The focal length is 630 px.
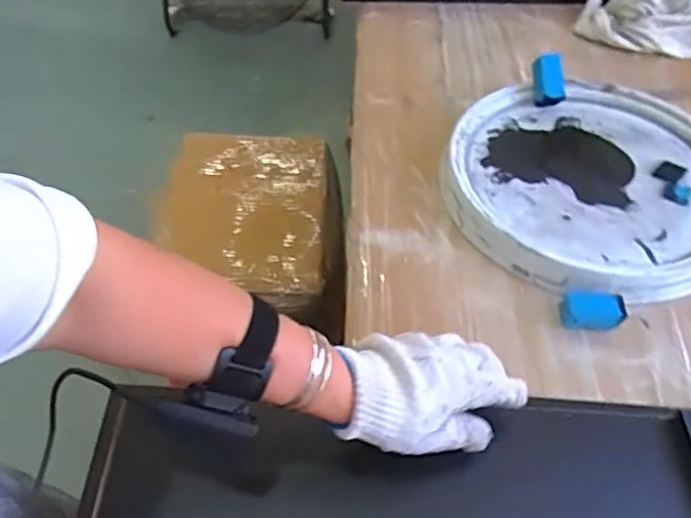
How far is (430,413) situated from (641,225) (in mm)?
360

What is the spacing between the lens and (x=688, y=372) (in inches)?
23.18

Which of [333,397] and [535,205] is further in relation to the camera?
[535,205]

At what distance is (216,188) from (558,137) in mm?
456

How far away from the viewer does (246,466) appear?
0.488 m

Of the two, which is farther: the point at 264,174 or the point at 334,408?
the point at 264,174

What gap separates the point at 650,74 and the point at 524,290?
1.385 feet

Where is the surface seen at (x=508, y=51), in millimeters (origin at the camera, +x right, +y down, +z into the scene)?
(214, -278, 875)

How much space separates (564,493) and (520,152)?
1.221 feet

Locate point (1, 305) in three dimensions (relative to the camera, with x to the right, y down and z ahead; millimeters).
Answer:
(-156, 21, 268)

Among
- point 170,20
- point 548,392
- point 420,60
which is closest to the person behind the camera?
point 548,392

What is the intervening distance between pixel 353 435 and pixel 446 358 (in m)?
0.087

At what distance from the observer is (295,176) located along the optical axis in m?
0.928

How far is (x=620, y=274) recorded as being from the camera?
60.7 cm

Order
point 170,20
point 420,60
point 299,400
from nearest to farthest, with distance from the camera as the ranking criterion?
1. point 299,400
2. point 420,60
3. point 170,20

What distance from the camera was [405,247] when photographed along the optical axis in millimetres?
659

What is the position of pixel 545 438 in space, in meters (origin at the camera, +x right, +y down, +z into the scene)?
(0.158, 0.145, 0.530)

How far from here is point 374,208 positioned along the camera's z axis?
697 millimetres

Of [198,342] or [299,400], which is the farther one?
[299,400]

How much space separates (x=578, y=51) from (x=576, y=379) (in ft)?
1.724

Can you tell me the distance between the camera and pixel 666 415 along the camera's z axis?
53.6cm

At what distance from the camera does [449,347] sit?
47.0cm

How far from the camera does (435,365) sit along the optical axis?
444 millimetres
